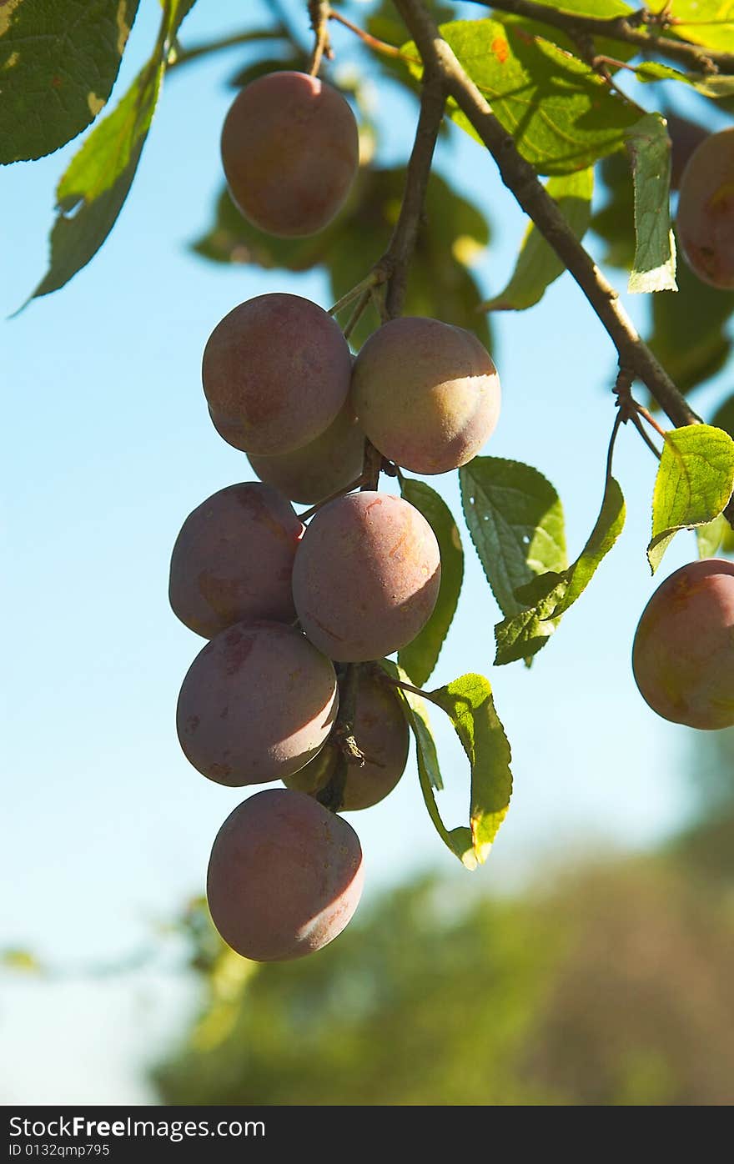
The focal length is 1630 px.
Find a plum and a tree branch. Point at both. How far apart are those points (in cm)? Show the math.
Plum: at (366, 576), depth ≈ 35.1 cm
Tree branch: at (414, 193), depth ≈ 41.3 cm
Difference in the image plane ≈ 9.8 cm
Depth difference = 41.3 - 35.1 = 6.2 cm
Total distance = √(difference in the image plane² + depth difference²) = √(9.8² + 6.2²) = 11.6 cm
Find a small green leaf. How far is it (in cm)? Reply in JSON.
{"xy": [537, 93], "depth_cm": 47.1}
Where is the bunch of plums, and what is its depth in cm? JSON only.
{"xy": [316, 568], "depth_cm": 35.4}
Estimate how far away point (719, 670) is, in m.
0.39
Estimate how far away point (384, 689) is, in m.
0.39
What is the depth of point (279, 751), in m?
0.36
